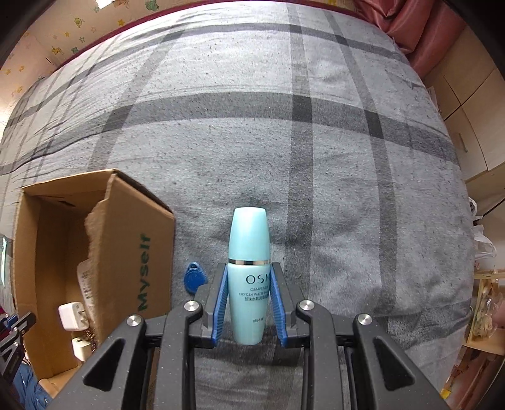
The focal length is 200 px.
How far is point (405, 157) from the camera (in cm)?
20.8
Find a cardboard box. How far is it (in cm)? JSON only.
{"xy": [100, 217], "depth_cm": 9.3}
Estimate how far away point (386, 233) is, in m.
0.19
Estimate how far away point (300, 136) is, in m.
0.22
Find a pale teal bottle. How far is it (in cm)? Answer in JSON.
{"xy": [249, 237], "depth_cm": 10.9}
